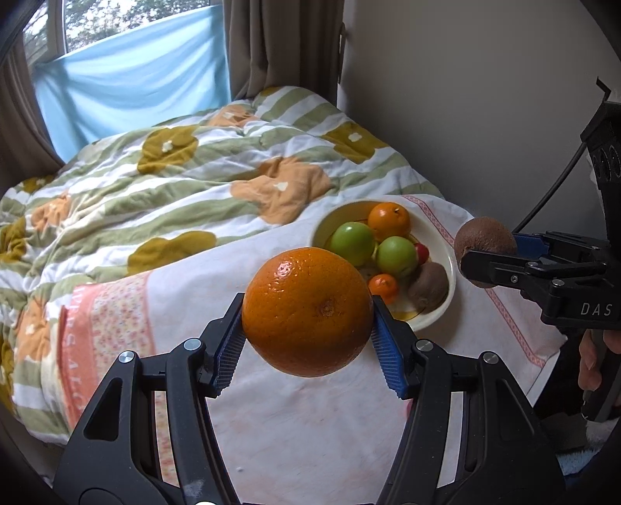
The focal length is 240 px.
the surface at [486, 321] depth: 25.8 centimeters
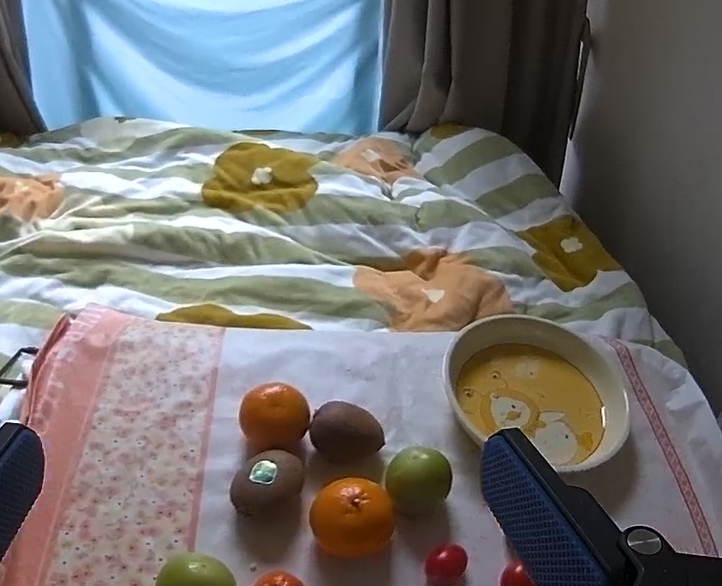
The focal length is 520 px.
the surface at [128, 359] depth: 46.2 centimeters
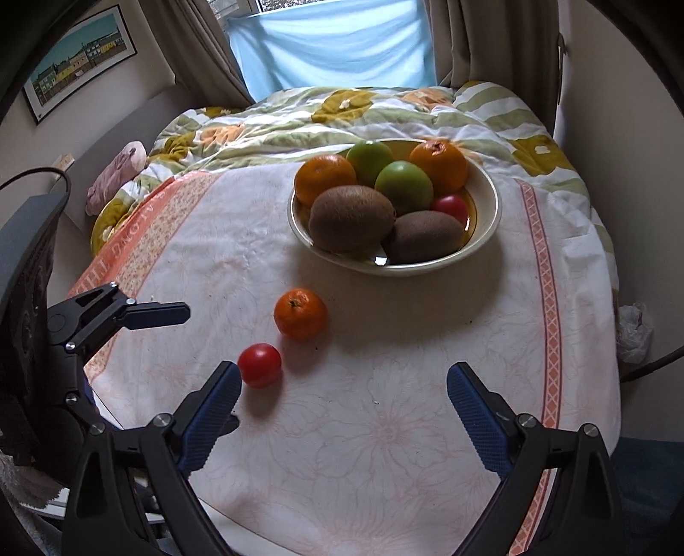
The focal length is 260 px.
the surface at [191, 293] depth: 24.6 centimeters
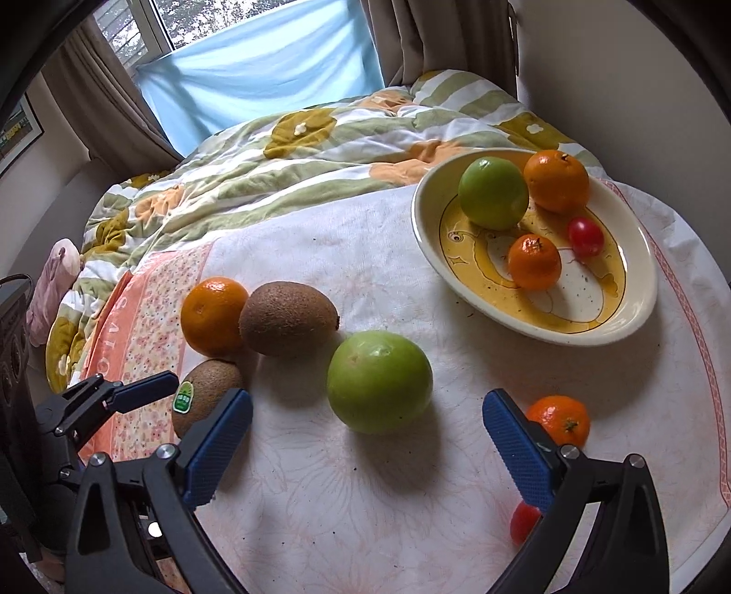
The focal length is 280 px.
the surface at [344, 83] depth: 98.1 centimeters
